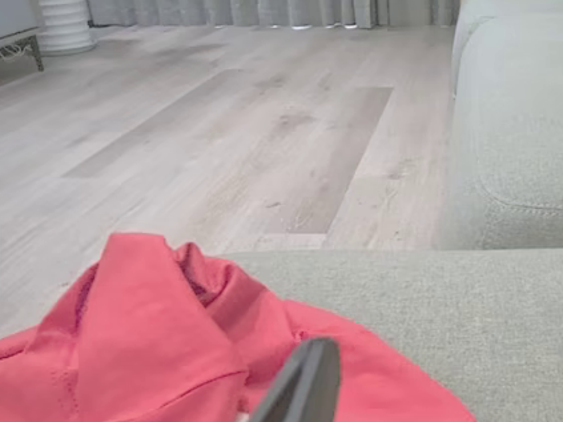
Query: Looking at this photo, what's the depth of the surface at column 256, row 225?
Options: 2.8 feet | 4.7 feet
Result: 4.7 feet
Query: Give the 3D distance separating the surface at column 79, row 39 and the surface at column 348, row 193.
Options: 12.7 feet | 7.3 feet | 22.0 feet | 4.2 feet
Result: 7.3 feet
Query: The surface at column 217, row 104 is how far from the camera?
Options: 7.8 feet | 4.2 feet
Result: 7.8 feet
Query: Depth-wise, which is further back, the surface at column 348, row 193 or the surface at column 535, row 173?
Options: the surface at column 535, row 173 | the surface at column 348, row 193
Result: the surface at column 348, row 193
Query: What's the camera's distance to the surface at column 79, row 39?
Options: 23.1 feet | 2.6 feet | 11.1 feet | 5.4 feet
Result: 11.1 feet
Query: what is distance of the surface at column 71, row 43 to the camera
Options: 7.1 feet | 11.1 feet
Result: 11.1 feet
